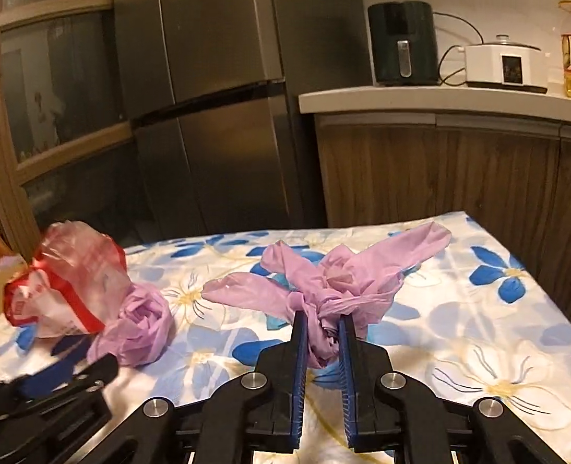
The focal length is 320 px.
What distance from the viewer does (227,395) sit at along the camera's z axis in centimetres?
7.2

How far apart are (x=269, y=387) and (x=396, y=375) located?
34mm

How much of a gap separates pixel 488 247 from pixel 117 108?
1374 mm

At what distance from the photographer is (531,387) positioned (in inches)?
5.58

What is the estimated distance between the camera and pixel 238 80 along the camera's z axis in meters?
0.720

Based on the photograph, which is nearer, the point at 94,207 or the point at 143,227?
the point at 94,207

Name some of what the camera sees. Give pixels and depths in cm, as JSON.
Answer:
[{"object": "red-and-white plastic snack bag", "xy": [64, 285], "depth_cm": 20.0}, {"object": "crumpled pink disposable glove", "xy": [342, 275], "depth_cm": 13.6}, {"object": "black air fryer", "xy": [403, 43], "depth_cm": 80.1}, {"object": "white cooker", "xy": [507, 63], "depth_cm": 61.8}, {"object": "steel refrigerator", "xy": [211, 67], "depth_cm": 74.6}, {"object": "flowered tablecloth", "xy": [508, 369], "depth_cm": 16.2}]

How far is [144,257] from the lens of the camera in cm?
40.9

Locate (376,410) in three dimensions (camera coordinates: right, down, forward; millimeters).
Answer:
(22, 45, 68)

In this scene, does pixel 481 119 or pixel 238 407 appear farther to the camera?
pixel 481 119

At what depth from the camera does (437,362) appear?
18.3cm

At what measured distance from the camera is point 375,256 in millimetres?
143

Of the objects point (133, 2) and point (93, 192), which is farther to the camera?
point (93, 192)

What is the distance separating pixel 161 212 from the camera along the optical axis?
46.75 inches

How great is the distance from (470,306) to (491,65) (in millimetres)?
786

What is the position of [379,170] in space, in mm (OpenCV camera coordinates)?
(234, -156, 767)

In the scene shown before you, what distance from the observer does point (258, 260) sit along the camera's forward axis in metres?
0.354

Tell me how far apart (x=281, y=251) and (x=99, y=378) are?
15.1cm
